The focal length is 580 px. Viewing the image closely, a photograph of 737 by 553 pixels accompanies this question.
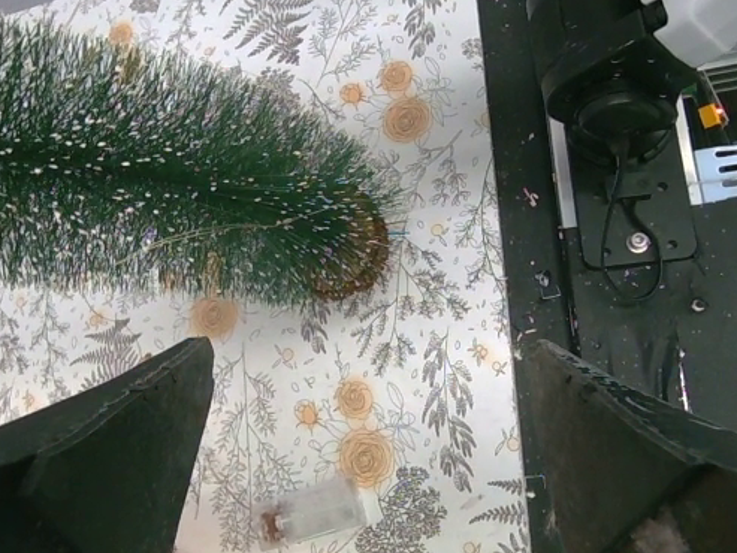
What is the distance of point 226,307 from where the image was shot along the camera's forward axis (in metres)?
0.48

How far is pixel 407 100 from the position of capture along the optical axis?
1.531 ft

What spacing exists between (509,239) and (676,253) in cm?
11.3

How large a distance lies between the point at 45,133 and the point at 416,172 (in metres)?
0.30

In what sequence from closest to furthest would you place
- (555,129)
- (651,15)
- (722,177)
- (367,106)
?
(651,15), (722,177), (555,129), (367,106)

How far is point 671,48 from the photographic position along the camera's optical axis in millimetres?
266

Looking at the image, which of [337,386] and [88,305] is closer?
[337,386]

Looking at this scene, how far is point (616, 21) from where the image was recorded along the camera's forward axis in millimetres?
272

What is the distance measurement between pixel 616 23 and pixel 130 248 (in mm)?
239

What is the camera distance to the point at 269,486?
1.417 ft

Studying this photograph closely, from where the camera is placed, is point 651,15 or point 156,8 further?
point 156,8

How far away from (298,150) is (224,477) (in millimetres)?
274

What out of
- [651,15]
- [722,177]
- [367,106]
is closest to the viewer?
[651,15]

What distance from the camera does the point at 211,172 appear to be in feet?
0.77

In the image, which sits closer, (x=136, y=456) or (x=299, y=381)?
(x=136, y=456)

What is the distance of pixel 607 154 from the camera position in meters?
0.38

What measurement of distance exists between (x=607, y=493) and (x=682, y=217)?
327 millimetres

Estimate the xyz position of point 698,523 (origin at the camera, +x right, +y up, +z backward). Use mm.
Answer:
(40, -30, -69)

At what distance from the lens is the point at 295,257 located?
1.029 ft

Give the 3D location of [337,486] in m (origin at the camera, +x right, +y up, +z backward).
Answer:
(-0.022, -0.145, -0.402)

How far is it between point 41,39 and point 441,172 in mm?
295

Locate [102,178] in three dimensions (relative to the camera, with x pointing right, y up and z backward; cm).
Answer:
(-9.4, 3.4, -20.5)

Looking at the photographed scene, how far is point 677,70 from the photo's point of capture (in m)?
0.28
